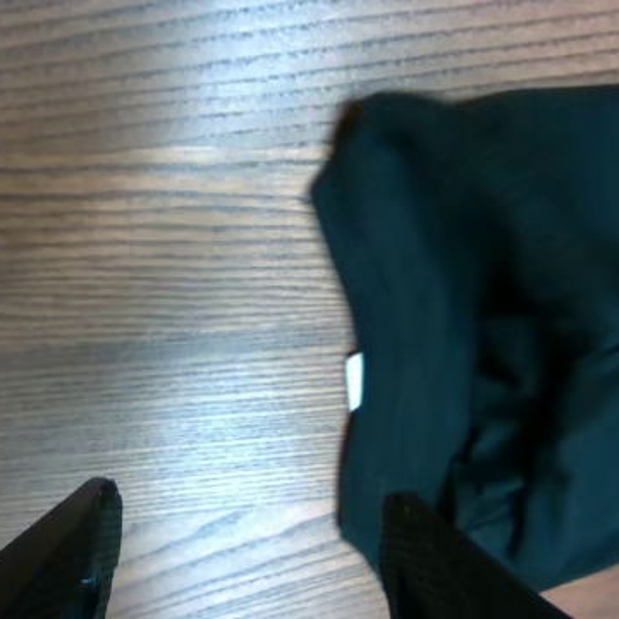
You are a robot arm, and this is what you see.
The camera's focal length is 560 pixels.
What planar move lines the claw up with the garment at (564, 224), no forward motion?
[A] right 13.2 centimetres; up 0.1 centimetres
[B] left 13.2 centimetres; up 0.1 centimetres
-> A
